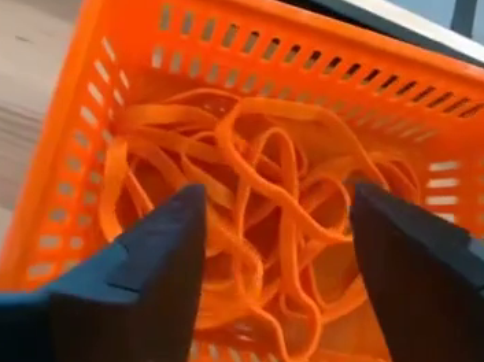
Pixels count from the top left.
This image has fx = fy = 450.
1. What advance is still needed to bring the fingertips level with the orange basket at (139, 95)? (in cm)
6.3 cm
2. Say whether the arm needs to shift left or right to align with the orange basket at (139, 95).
left
